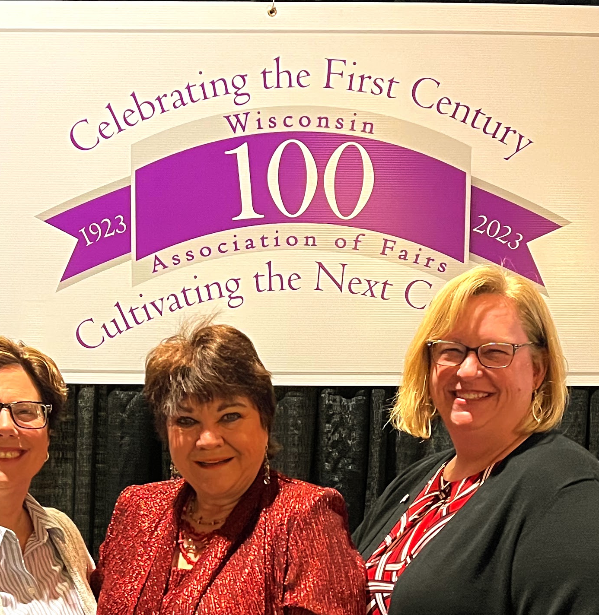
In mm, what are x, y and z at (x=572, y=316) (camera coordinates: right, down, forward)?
(659, 22, 2193)

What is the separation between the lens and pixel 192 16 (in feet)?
7.15

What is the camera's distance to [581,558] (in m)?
1.23

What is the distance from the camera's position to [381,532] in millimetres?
1658

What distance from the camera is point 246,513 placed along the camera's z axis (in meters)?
1.50

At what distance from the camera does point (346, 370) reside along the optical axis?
217 centimetres

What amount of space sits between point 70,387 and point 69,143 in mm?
589

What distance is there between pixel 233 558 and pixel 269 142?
3.58 ft

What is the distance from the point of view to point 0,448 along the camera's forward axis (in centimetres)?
157

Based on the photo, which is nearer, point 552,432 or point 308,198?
point 552,432

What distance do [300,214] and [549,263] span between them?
0.61 meters

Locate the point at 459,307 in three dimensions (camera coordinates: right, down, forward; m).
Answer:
(0.26, 0.00, 1.49)

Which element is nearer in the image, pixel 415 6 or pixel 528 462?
pixel 528 462

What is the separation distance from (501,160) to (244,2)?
72 cm

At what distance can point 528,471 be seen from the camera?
137 cm

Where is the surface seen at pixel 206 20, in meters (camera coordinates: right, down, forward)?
(-0.22, -0.68, 2.18)

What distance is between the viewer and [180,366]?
4.94ft

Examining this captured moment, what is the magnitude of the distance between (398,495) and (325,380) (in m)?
0.48

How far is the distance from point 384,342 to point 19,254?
2.96ft

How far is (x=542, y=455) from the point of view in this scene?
4.56 ft
